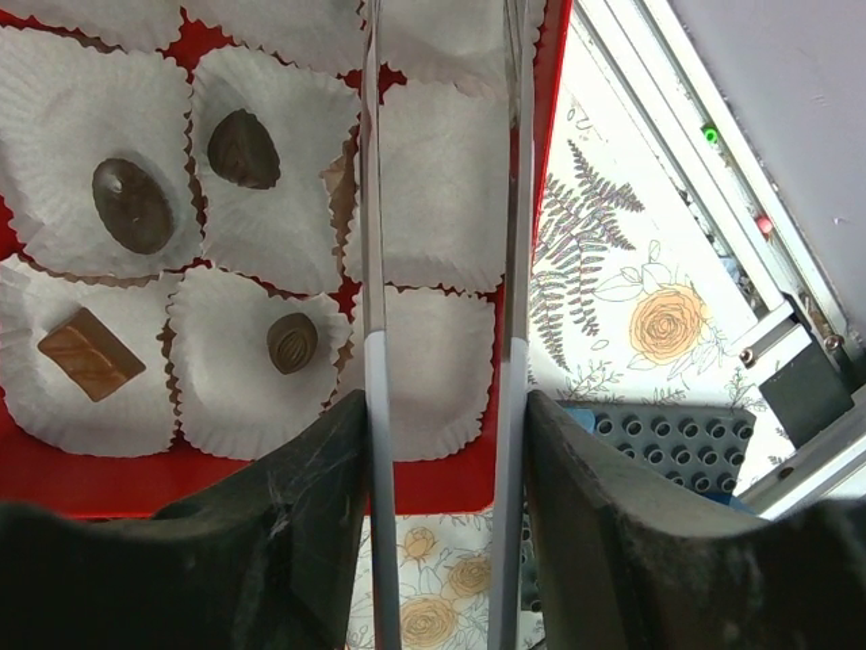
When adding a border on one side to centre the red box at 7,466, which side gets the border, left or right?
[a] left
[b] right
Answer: a
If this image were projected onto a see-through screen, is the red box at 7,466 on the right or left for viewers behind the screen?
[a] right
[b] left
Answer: a
